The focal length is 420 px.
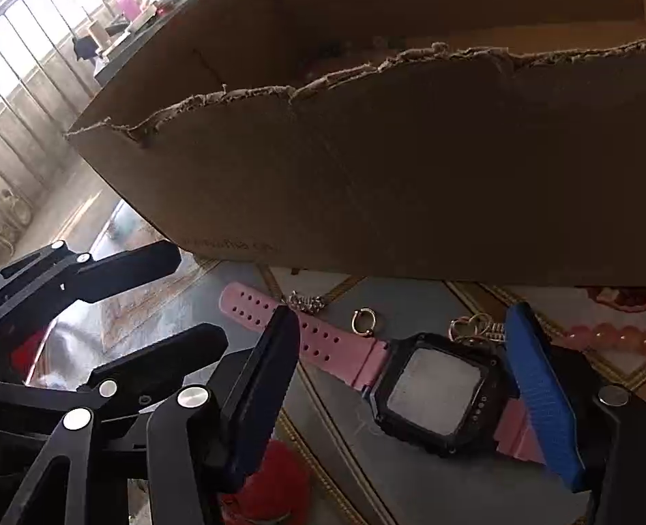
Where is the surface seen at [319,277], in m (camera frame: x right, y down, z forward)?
(-0.002, 0.008, 0.223)

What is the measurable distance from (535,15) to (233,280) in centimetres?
27.1

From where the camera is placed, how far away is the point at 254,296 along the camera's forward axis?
0.23m

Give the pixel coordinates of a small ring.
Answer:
(363, 323)

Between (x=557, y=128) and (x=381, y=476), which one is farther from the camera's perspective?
(x=381, y=476)

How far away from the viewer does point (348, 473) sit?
0.533ft

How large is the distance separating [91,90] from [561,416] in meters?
2.52

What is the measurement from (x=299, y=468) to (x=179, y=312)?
133 mm

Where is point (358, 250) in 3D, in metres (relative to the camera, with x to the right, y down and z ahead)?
(0.015, -0.005, 0.182)

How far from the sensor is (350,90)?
92mm

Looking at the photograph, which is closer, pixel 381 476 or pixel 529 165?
pixel 529 165

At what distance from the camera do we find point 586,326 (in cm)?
14.6

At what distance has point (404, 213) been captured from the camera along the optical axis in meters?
0.14

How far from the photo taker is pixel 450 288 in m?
0.18

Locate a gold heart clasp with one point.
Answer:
(471, 326)

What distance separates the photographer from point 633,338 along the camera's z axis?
132 millimetres

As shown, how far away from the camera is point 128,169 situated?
18.2 centimetres

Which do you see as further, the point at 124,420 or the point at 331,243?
the point at 331,243

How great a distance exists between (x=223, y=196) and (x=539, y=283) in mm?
139
